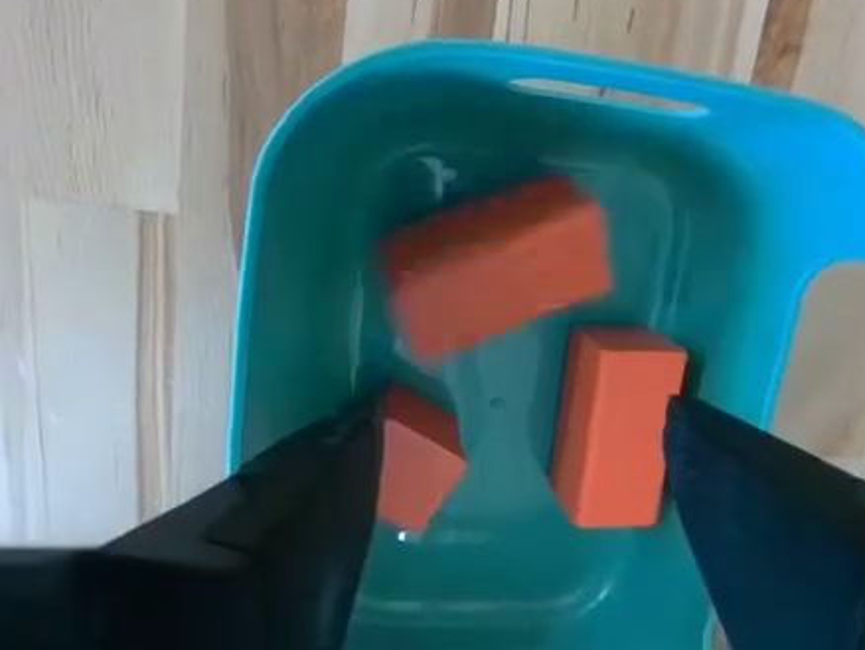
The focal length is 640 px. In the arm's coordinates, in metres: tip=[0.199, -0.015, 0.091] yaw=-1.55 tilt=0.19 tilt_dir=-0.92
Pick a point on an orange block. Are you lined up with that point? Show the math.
Orange block: at (498, 261)
Where the gripper would land: (477, 325)
Error right in the image ≈ 0.005 m
Error up in the image ≈ 0.018 m
Image right, in the arm's axes = (cos(yaw), sin(yaw)) = (cos(-1.55), sin(-1.55)) = (0.021, -1.000)
Image up, in the arm's axes = (-sin(yaw), cos(yaw)) = (1.000, 0.021)
Move = error right * image right + error up * image up = 0.005 * (0.021, -1.000) + 0.018 * (1.000, 0.021) = (0.018, -0.005) m
Target = tip + move = (0.199, -0.015) + (0.018, -0.005) = (0.217, -0.020) m
Distance to move = sqrt(0.018^2 + (-0.005)^2) = 0.019 m
Lined up (within 0.02 m)? 0.019 < 0.02, so yes
